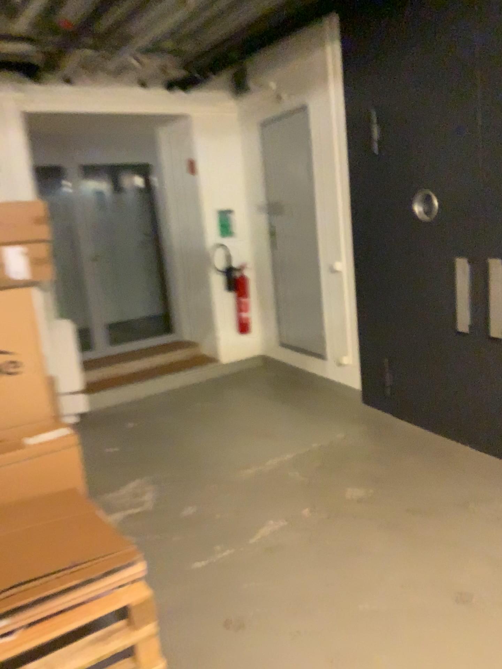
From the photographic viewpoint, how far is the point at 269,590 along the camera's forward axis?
7.84 ft

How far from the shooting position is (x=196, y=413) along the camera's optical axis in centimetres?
473

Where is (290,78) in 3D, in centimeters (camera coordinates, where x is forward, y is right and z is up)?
(472, 34, 210)

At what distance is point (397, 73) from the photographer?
3.67 meters

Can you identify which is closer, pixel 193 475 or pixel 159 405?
pixel 193 475

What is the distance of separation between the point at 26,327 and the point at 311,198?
2.99 meters

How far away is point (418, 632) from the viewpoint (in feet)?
6.86

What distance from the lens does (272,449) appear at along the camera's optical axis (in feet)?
12.7

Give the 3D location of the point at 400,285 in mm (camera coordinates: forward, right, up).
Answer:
(4012, 1077, 303)

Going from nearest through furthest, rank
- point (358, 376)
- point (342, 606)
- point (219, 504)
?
point (342, 606) < point (219, 504) < point (358, 376)

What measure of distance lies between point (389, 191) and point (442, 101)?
72cm

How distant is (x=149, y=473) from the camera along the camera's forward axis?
12.0 feet

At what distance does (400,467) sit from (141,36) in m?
3.31

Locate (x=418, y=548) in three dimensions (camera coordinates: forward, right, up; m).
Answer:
(2.60, 0.78, -1.03)

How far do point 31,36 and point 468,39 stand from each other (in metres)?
2.97

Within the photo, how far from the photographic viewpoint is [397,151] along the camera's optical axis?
149 inches

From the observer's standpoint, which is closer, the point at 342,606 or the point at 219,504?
the point at 342,606

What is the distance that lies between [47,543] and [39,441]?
3.02ft

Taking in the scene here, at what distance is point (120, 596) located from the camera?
164 cm

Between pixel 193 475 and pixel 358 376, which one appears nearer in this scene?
pixel 193 475

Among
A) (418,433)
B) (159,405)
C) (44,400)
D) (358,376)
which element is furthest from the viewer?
(159,405)

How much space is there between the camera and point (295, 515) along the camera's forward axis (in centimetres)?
299

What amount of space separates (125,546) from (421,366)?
2789 millimetres
